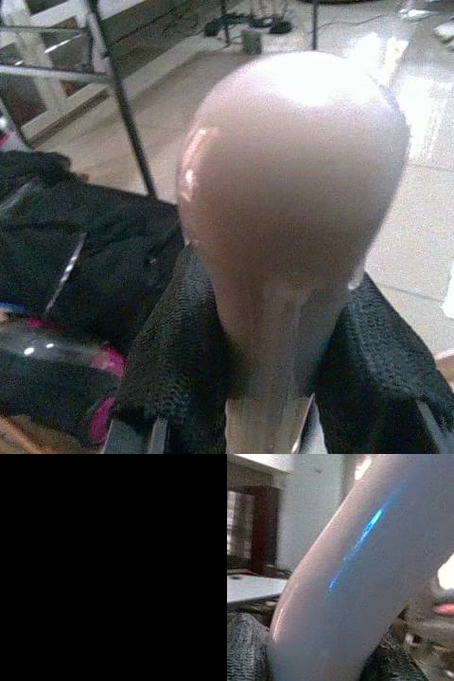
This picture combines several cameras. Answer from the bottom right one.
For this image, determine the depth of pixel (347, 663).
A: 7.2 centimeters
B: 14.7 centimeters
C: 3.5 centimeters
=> A
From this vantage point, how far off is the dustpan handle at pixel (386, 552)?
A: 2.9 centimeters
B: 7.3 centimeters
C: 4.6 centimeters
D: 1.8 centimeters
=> B
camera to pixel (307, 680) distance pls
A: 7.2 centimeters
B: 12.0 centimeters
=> A
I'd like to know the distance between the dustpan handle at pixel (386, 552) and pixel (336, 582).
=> 1.0 centimeters.
